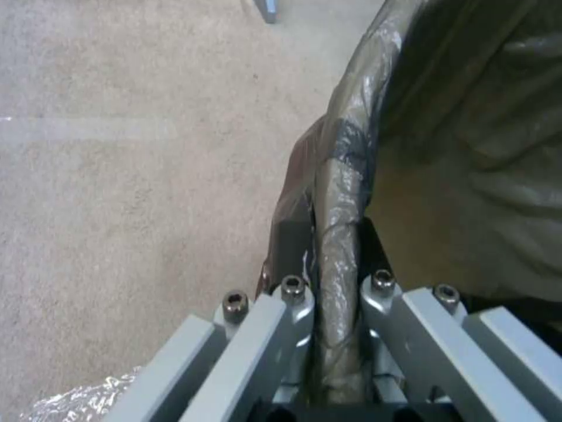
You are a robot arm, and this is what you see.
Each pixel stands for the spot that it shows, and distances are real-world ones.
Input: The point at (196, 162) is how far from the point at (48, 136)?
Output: 26.6 cm
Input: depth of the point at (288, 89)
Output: 82.1 cm
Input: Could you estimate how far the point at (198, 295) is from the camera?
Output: 46.1 cm
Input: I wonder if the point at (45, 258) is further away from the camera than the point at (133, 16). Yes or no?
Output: no
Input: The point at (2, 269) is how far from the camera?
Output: 39.7 cm
